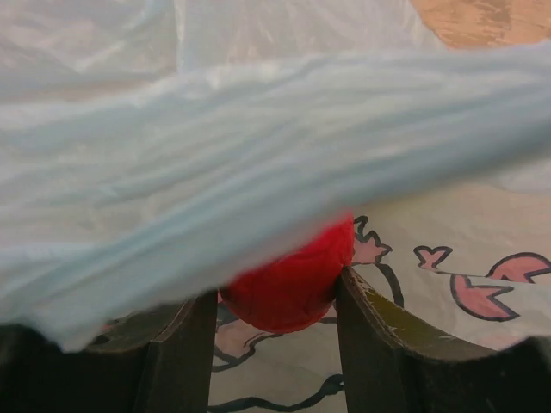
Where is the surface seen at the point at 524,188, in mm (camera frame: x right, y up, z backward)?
(164, 12, -239)

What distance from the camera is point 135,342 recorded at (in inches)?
2.80

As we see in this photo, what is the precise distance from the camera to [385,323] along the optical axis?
8.5 centimetres

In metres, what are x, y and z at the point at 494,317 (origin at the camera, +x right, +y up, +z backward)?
(0.122, -0.062, -0.203)

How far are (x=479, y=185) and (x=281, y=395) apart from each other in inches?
7.27

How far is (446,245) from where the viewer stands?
0.744 ft

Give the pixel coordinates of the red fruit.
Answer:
[287, 288]

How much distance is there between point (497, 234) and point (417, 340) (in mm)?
191

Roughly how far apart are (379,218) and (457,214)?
51 millimetres

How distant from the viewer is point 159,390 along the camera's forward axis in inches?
2.64

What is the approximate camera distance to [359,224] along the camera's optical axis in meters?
0.239

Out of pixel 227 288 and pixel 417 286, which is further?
pixel 417 286

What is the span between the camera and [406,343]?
71 mm

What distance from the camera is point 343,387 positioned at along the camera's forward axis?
0.579 feet

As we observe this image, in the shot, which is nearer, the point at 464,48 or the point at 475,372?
the point at 475,372

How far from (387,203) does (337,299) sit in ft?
0.418

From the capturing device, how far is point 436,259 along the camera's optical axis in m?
0.223

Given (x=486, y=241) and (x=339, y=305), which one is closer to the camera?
(x=339, y=305)
